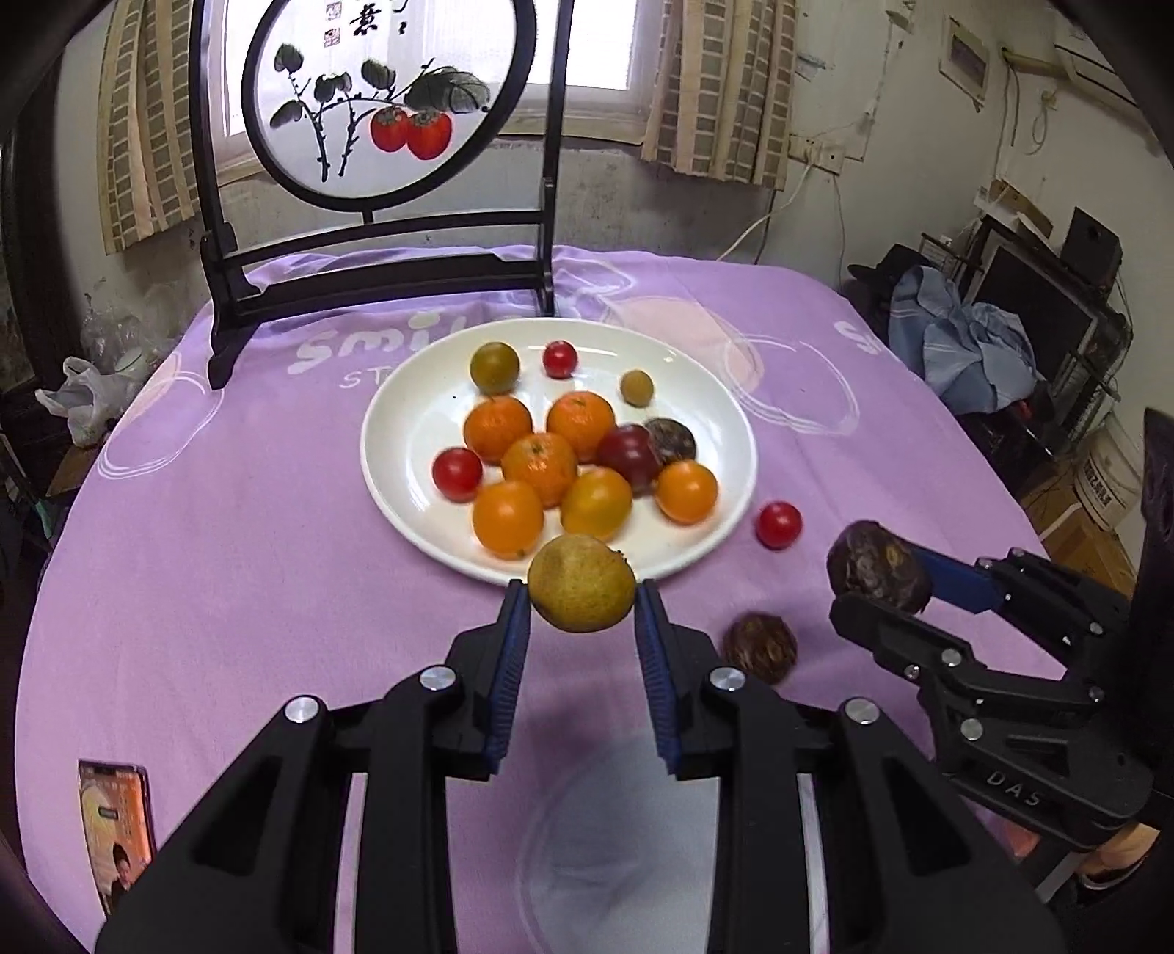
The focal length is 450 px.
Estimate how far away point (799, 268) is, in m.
1.068
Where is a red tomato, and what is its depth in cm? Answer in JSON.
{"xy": [778, 525], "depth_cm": 25.8}
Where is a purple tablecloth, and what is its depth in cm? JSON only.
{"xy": [221, 558], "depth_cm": 21.6}
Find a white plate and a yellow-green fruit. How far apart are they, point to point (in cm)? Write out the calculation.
White plate: at (412, 470), depth: about 27.2 cm
Yellow-green fruit: at (582, 593), depth: about 11.0 cm
Offset in the image plane: about 11.3 cm
Depth offset = 27.2 - 11.0 = 16.2 cm
Distance = sqrt(offset in the image plane^2 + depth offset^2) = sqrt(11.3^2 + 16.2^2) = 19.8 cm
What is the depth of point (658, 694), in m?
0.084
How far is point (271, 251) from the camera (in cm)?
31.9
